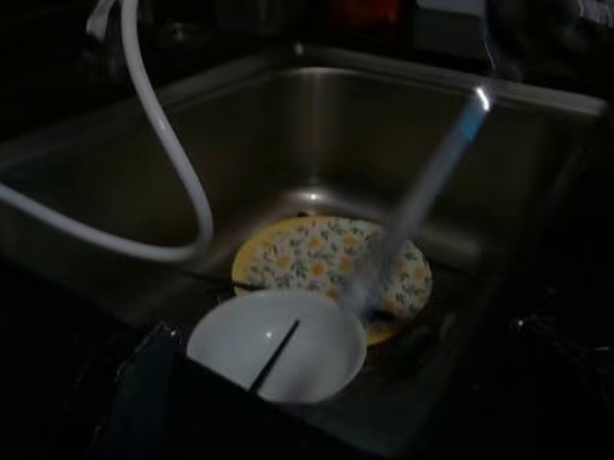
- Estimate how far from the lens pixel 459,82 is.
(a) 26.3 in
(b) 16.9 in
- (a) 26.3 in
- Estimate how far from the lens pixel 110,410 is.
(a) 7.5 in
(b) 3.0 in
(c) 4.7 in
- (b) 3.0 in
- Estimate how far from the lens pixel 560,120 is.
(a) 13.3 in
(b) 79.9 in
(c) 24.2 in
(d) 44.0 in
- (c) 24.2 in
